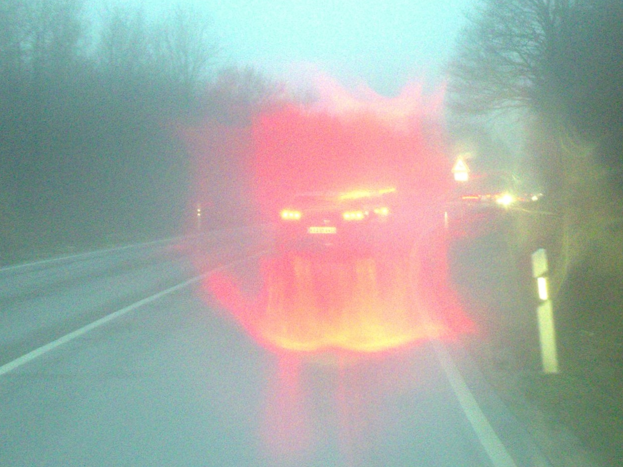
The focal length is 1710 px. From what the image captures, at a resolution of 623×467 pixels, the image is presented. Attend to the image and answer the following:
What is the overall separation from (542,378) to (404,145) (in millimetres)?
63825

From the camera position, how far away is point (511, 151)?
7789cm

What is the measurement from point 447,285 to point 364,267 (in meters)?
15.2

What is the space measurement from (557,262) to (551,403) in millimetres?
2058

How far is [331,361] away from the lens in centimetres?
2981

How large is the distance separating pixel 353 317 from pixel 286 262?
1517 mm

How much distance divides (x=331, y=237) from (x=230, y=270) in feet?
6.16

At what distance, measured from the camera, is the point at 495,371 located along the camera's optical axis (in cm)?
1535

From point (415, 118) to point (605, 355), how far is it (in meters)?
62.1

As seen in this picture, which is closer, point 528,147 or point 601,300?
point 601,300

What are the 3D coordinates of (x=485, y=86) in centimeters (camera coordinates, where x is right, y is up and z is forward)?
(792, 664, 7786)

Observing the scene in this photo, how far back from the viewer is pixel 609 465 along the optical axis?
10117 millimetres

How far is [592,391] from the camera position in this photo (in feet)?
45.2

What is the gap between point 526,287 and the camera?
47.9 ft

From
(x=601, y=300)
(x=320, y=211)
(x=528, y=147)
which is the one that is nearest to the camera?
(x=601, y=300)

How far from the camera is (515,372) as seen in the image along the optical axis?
1467 centimetres

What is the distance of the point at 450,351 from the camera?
1673 centimetres

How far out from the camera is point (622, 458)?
1039 cm

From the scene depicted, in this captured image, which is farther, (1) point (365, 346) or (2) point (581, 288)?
(1) point (365, 346)

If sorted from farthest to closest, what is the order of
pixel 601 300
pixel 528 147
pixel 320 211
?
pixel 528 147 → pixel 320 211 → pixel 601 300

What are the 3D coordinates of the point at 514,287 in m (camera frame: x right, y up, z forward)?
(1.73, -0.46, 14.56)

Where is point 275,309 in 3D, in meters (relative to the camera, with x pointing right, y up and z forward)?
(-0.64, -1.33, 29.94)

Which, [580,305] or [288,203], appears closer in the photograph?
[580,305]
